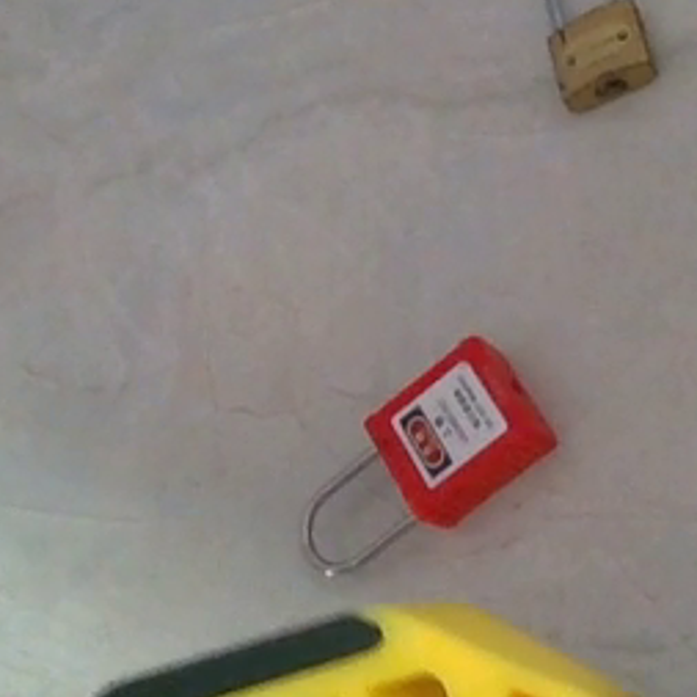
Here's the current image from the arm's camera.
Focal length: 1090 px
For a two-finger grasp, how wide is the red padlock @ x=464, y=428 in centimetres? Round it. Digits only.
4
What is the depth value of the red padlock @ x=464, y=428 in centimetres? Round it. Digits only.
32
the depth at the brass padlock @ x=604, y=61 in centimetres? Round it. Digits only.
33
